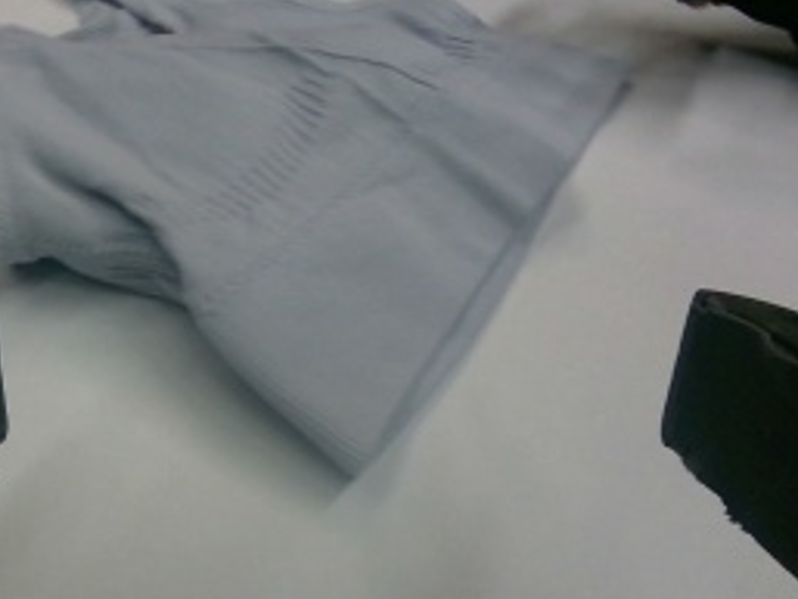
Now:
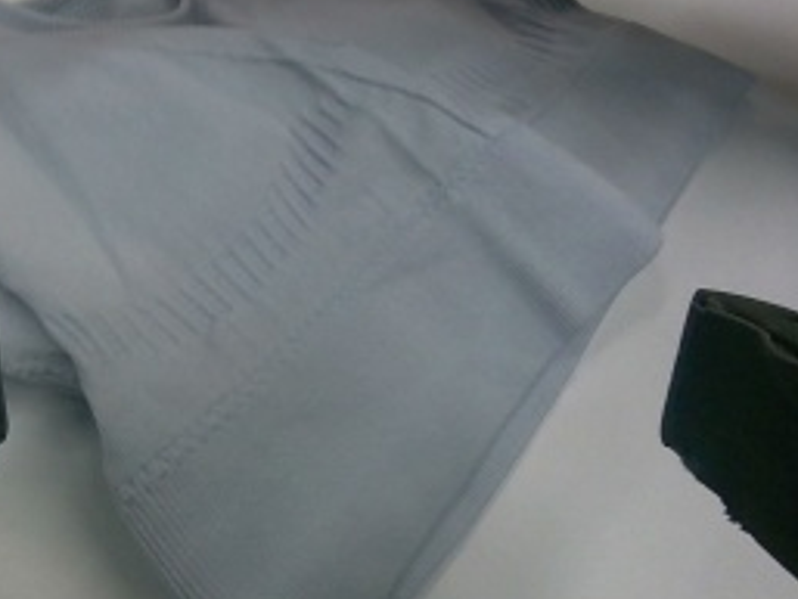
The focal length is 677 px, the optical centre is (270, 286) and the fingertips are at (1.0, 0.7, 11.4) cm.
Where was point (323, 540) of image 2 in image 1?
[354, 348]
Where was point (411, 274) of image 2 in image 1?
[392, 184]
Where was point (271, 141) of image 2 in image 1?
[272, 100]
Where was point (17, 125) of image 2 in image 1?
[72, 100]
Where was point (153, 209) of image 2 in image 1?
[191, 144]
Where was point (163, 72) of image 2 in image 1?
[182, 59]
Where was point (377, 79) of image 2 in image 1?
[346, 54]
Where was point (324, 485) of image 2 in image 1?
[349, 313]
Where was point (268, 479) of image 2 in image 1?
[308, 305]
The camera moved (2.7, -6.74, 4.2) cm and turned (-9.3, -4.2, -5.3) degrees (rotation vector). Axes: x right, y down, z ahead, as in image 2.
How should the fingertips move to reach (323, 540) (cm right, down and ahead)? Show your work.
Match in image 1: (354, 348)
Lens distortion: small
Without the rotation = (354, 348) rotated by (9.3, 4.2, 5.3) degrees = (404, 248)
Shift in y = 248 - 540 = -292 px
Pixels from centre = 248 - 286 = -38 px
Depth = (focal length · move down - pixels from centre · move ahead) / shift = (677 · (-6.74) - (-38) · 4.2) / (-292) = (-4562.98 - (-159.6)) / (-292) = -4403.38 / (-292) = 15.1 cm
Right of the camera = (x - centre x) · depth / focal length = (323 - 270) · 15.1 / 677 = 1.2 cm
Down from the camera = (y - centre y) · depth / focal length = (540 - 286) · 15.1 / 677 = 5.7 cm
From the fingertips = (right, down, depth) - fingertips = (1.2, 5.7, 15.1) - (1.0, 0.7, 11.4) = (0.2, 5.0, 3.7) cm
Between the fingers? no
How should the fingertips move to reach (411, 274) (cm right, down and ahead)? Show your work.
Match in image 1: (392, 184)
Lens distortion: small
Without the rotation = (392, 184) rotated by (9.3, 4.2, 5.3) degrees = (464, 80)
Shift in y = 80 - 274 = -194 px
Pixels from centre = 80 - 286 = -206 px
Depth = (focal length · move down - pixels from centre · move ahead) / shift = (677 · (-6.74) - (-206) · 4.2) / (-194) = (-4562.98 - (-865.2)) / (-194) = -3697.78 / (-194) = 19.1 cm
Right of the camera = (x - centre x) · depth / focal length = (411 - 270) · 19.1 / 677 = 4.0 cm
Down from the camera = (y - centre y) · depth / focal length = (274 - 286) · 19.1 / 677 = -0.3 cm
From the fingertips = (right, down, depth) - fingertips = (4.0, -0.3, 19.1) - (1.0, 0.7, 11.4) = (3.0, -1.0, 7.7) cm
Between the fingers? no
